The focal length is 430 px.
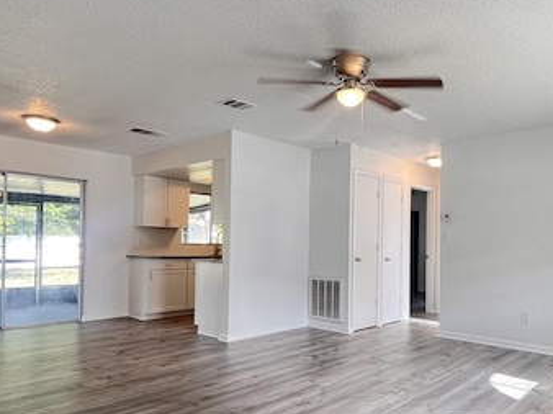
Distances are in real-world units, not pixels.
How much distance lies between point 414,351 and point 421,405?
1.63 m

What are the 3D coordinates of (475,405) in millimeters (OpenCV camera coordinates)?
(1494, 1483, 2895)

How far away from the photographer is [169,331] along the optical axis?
5.94 m

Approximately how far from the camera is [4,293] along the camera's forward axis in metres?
6.35

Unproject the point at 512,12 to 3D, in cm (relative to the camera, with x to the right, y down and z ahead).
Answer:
(137, -111, 235)

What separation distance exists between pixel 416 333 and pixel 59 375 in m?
4.07

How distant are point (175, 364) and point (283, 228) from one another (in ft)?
7.69

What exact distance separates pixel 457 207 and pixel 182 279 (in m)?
4.69

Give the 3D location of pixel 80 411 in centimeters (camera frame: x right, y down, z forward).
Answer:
(-135, 146, 314)

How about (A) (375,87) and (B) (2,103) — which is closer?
(A) (375,87)

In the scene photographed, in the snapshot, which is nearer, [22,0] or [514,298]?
[22,0]

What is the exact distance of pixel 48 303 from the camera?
6.78 meters

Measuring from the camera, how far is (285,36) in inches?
112

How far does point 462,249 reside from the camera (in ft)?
16.6

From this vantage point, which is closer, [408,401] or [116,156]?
[408,401]

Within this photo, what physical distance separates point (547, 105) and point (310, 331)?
3.93 metres

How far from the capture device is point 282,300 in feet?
19.1

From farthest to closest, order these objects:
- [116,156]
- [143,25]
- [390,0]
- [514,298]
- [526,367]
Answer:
1. [116,156]
2. [514,298]
3. [526,367]
4. [143,25]
5. [390,0]

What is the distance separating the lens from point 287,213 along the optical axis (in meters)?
5.98

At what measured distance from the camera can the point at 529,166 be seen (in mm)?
4531

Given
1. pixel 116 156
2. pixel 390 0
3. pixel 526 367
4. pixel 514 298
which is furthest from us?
pixel 116 156

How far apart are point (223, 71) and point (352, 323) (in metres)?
3.66

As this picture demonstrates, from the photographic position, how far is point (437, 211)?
7094 mm
